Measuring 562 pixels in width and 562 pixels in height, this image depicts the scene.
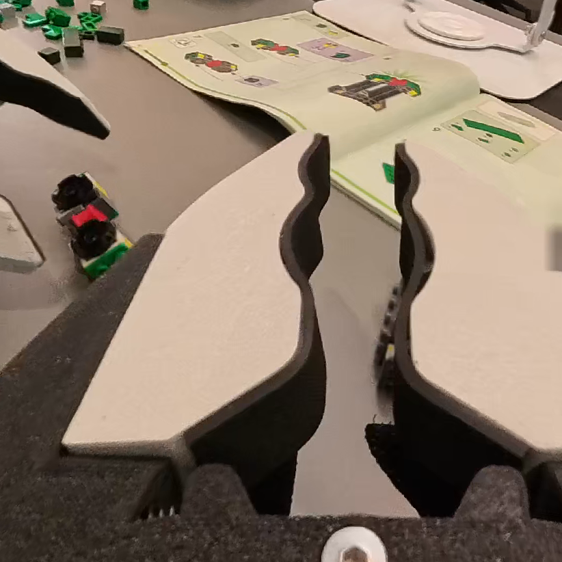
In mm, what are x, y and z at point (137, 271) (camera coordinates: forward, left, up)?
(92, 22, 3)

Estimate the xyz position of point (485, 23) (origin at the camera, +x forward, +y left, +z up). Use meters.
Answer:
(0.488, -0.204, 0.258)

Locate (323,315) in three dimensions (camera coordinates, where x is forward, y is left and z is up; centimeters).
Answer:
(22.5, -1.9, -1.1)

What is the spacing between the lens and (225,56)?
38.3 centimetres

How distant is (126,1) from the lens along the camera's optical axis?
444 mm

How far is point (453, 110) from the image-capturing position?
1.155 feet

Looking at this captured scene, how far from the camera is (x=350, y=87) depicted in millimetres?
330

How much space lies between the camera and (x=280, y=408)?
0.074m

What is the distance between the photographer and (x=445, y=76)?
1.182ft

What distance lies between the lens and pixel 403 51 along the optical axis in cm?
40.2

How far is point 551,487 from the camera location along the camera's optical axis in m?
0.062

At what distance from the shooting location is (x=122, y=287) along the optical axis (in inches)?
3.52
